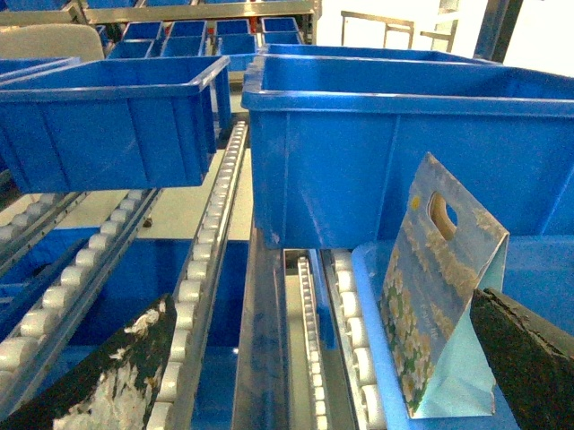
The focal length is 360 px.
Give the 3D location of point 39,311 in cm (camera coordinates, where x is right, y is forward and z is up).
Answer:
(-26.3, 36.5, -9.2)

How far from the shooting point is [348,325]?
350 millimetres

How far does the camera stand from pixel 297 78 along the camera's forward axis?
2.047 ft

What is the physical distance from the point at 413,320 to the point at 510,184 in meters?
0.211

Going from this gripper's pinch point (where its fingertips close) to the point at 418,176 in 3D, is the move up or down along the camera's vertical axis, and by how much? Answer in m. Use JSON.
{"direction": "up", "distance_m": 0.058}

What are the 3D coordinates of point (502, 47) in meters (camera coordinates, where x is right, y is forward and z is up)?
(0.436, 0.765, 0.373)

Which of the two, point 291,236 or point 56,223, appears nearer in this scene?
point 291,236

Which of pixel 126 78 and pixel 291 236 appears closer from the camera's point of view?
pixel 291 236

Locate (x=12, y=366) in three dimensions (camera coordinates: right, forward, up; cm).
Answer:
(-25.1, 31.4, -12.8)

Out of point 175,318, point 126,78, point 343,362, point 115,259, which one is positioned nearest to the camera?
point 175,318

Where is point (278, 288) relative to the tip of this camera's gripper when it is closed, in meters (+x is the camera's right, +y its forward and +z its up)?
(-0.027, 0.251, -0.043)

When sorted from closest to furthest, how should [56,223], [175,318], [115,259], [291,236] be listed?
1. [175,318]
2. [291,236]
3. [115,259]
4. [56,223]

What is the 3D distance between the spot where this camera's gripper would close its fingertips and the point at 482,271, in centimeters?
12.6

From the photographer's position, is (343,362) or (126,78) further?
(126,78)

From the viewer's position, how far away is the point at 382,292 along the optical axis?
0.350m

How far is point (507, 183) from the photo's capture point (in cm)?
37.8

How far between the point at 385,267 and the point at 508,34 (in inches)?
26.37

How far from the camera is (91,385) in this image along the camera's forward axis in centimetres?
6.6

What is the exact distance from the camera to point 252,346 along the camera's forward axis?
0.290 m

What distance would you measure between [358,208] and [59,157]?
1.600 ft

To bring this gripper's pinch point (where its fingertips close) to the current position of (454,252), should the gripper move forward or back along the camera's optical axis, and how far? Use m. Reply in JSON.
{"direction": "forward", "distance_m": 0.118}

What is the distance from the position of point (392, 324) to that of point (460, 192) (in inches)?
5.64

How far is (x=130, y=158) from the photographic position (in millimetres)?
582

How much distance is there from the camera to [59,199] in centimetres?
61.1

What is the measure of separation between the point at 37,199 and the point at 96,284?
28.0 centimetres

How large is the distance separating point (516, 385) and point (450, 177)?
172mm

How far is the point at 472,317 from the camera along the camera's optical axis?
0.339 feet
